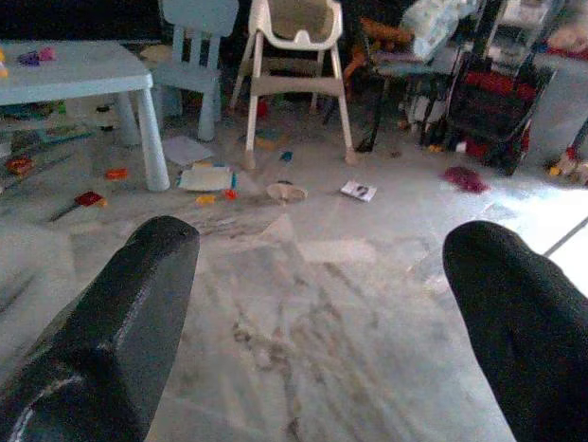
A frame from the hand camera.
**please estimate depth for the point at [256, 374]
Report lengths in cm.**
Close to 94.2 cm.

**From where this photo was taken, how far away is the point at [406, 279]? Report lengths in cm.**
About 126.9 cm from the camera.

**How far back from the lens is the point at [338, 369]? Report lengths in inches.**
38.5 in.

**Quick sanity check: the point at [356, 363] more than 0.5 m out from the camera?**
yep

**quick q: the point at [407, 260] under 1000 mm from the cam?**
nope

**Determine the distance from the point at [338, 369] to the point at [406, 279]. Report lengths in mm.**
Roughly 431 mm.

